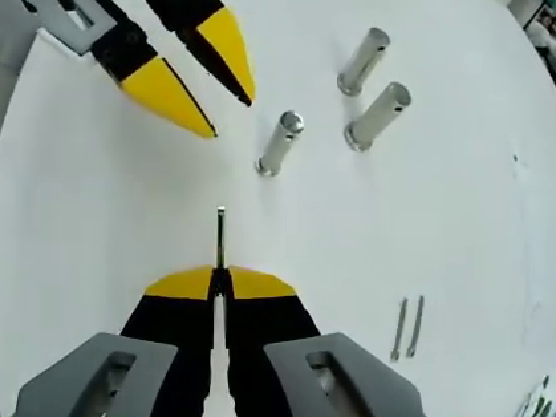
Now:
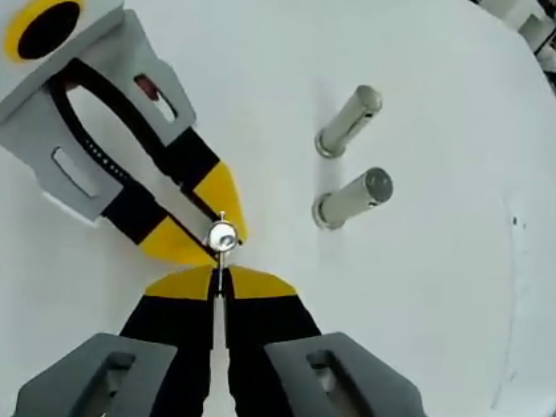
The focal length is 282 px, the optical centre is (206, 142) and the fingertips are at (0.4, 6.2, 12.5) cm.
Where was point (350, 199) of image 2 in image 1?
[376, 117]
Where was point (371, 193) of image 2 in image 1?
[395, 98]
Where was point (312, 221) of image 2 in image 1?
[345, 143]
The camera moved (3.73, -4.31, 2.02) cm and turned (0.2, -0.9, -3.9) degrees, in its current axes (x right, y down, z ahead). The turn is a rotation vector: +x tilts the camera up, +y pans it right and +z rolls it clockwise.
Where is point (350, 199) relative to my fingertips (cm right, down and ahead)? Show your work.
In image 1: (376, 117)
Lens distortion: too large to triangulate
Depth by eye ≈ 13.9 cm
Right of the camera ≈ 8.0 cm
Down from the camera ≈ 3.2 cm
From the fingertips = (right, down, depth) - fingertips = (8.0, 3.2, 13.9) - (0.4, 6.2, 12.5) = (7.6, -3.0, 1.4) cm
Between the fingers? no
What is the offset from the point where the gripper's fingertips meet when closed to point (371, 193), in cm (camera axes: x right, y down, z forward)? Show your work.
In image 1: (395, 98)
Lens distortion: too large to triangulate
Depth by eye ≈ 12.2 cm
Right of the camera ≈ 8.2 cm
Down from the camera ≈ 2.5 cm
From the fingertips = (right, down, depth) - fingertips = (8.2, 2.5, 12.2) - (0.4, 6.2, 12.5) = (7.8, -3.7, -0.3) cm
Between the fingers? no
